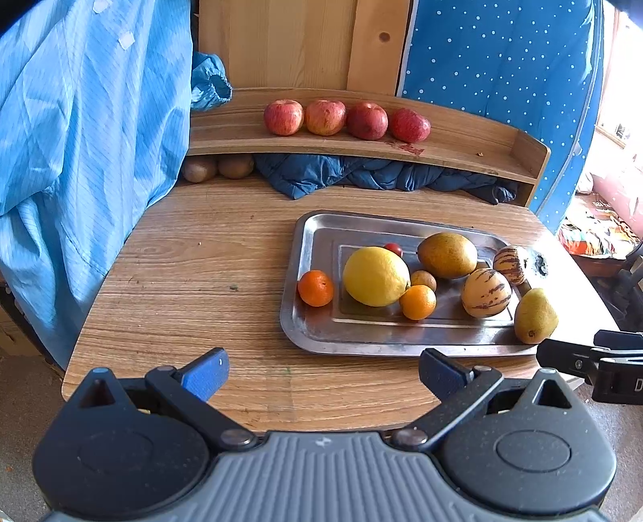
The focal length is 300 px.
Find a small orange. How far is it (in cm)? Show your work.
Position in the image: (316, 287)
Endpoints: (307, 271), (324, 305)
Span in pixels = sqrt((324 - 307)^2 + (305 - 271)^2) = 38 px
Actual span ≈ 3.4 cm
Depth = focal length * actual span / span in pixels = 300 * 3.4 / 38 = 26.8 cm
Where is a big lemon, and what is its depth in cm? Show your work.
Position in the image: (376, 276)
Endpoints: (350, 256), (400, 296)
Span in pixels = sqrt((400 - 350)^2 + (296 - 256)^2) = 64 px
Actual span ≈ 5.9 cm
Depth = focal length * actual span / span in pixels = 300 * 5.9 / 64 = 27.7 cm
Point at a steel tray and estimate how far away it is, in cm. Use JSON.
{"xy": [345, 327], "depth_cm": 27.2}
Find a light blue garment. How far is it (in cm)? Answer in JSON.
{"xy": [101, 147], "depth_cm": 24.6}
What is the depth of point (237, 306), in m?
0.28
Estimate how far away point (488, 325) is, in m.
0.28
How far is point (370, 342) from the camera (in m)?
0.26
